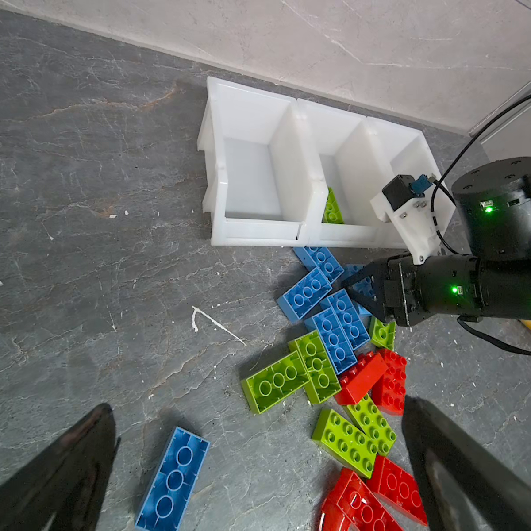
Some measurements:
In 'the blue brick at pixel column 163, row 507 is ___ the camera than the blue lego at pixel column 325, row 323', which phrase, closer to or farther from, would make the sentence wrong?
farther from
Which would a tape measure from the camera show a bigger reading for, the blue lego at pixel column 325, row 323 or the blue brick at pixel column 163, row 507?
the blue lego
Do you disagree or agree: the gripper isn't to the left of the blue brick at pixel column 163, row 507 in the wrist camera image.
agree
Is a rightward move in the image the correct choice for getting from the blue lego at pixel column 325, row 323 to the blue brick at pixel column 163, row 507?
no
